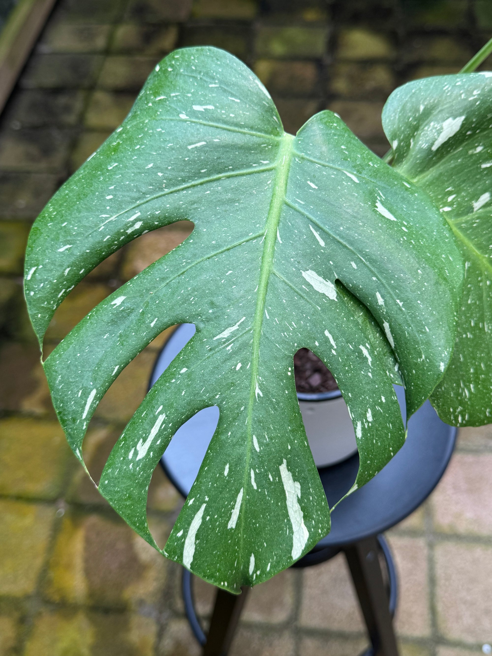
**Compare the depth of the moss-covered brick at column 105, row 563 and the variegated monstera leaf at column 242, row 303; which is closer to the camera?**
the variegated monstera leaf

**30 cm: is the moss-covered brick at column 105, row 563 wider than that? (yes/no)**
no

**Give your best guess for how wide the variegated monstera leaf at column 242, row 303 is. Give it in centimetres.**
about 36 cm

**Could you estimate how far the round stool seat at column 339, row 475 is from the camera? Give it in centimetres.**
about 98 cm

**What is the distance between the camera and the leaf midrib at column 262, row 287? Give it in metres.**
about 0.77 m

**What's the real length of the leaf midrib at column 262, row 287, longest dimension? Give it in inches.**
about 14 in

